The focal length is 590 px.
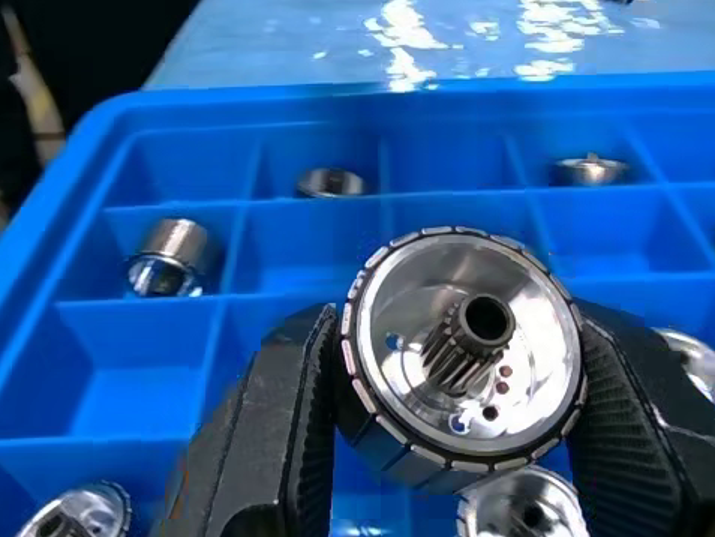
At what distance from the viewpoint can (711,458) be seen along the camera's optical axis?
2.40 inches

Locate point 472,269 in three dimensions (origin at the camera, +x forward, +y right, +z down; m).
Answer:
(0.093, 0.018, 0.000)

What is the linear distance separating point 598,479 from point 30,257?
16.9 cm

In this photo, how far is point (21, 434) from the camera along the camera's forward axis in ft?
0.53

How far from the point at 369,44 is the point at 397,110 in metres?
0.20

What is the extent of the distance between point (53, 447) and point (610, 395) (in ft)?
0.44

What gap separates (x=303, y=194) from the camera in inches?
9.37

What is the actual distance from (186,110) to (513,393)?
0.20m

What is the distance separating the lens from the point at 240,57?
407 mm

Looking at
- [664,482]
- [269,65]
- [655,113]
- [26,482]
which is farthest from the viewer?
[269,65]

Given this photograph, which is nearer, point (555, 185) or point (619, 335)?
point (619, 335)

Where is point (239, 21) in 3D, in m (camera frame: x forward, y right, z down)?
(0.462, -0.093, -0.195)

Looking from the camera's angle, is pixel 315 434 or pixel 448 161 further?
pixel 448 161

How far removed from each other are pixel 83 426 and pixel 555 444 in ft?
0.50

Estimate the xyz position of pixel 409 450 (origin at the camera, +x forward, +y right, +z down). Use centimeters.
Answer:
(7.6, 0.7, 2.4)

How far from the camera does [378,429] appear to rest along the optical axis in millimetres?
79

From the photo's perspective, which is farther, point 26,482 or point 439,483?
point 26,482

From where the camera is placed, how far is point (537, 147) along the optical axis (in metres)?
0.24

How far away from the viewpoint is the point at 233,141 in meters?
0.24

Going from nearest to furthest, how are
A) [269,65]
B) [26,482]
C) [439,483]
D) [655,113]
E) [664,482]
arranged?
1. [664,482]
2. [439,483]
3. [26,482]
4. [655,113]
5. [269,65]

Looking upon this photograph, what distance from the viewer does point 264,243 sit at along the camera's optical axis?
22.0cm

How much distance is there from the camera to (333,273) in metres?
0.22

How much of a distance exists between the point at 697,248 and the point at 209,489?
19.7 centimetres
